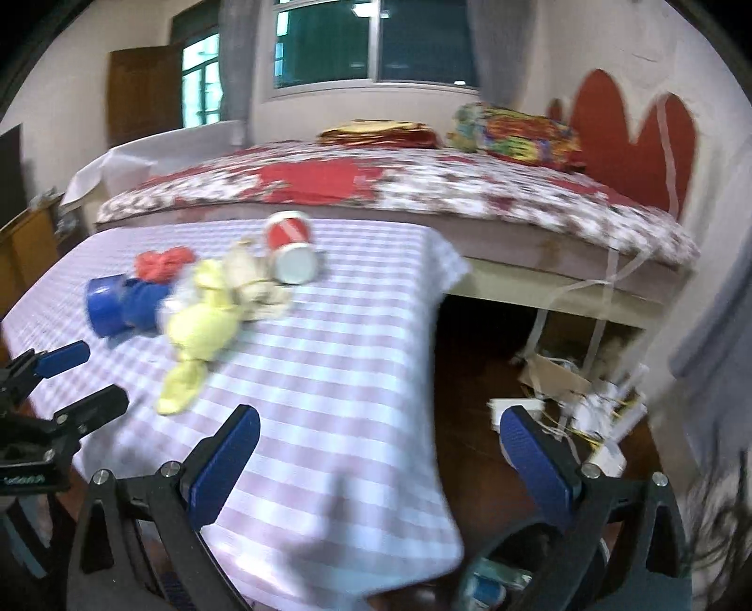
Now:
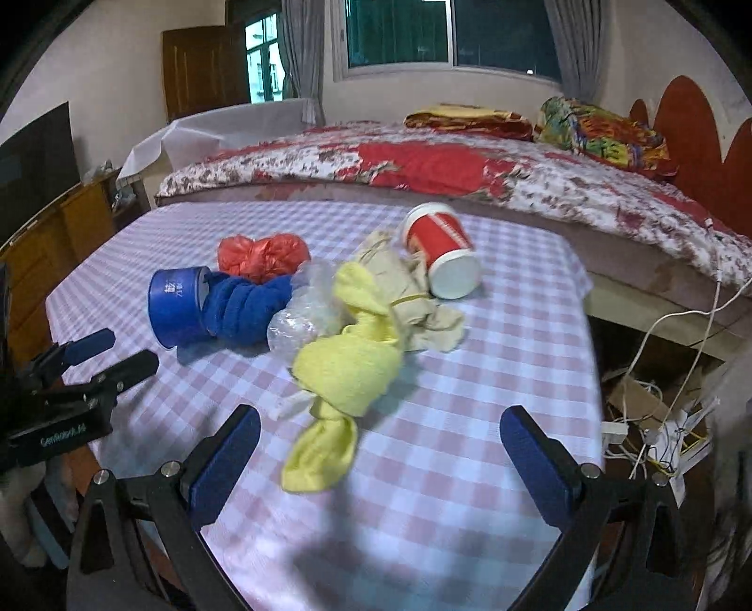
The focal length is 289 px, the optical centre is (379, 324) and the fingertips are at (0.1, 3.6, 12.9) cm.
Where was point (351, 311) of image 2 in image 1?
[202, 290]
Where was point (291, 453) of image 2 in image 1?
[162, 389]
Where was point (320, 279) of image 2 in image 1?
[191, 274]
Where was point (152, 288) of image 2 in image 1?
[88, 293]
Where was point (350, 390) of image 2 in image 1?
[195, 340]
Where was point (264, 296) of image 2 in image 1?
[160, 291]
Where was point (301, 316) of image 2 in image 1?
[176, 299]
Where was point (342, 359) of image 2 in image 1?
[191, 319]
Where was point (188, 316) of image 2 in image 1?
[113, 311]
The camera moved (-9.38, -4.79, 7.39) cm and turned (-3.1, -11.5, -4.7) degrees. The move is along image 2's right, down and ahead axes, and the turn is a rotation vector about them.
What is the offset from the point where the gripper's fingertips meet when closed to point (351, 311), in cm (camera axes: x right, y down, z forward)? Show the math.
In image 1: (202, 290)
Lens distortion: too large to triangulate
Estimated depth ≈ 18.3 cm
Right of the camera = (x − centre x) × depth ÷ focal length = (351 − 379) × 18.3 ÷ 289 = -1.8 cm
Down from the camera = (y − centre y) × depth ÷ focal length = (311 − 324) × 18.3 ÷ 289 = -0.8 cm
From the fingertips = (right, down, depth) − fingertips = (-1.8, -0.8, 18.3) − (0.1, 3.6, 12.9) = (-1.9, -4.4, 5.4) cm
Between the fingers? no
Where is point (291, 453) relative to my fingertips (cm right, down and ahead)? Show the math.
In image 1: (162, 389)
Lens distortion: significant, but it mostly cancels in the depth
With the camera's turn undone = (162, 389) rotated by (3.1, 11.5, 4.7) degrees = (240, 353)
Disparity in y = 353 − 453 = -100 px
Pixels from centre = 353 − 324 = 29 px
Depth = (focal length × move down − pixels from centre × move ahead) ÷ disparity = (289 × (-4.79) − 29 × 7.39) ÷ (-100) = (-1384.31 − 214.31) ÷ (-100) = -1598.62 ÷ (-100) = 16.0 cm
Right of the camera ≈ -5.4 cm
Down from the camera ≈ 8.1 cm
From the fingertips = (right, down, depth) − fingertips = (-5.4, 8.1, 16.0) − (0.1, 3.6, 12.9) = (-5.5, 4.5, 3.1) cm
Between the fingers? no
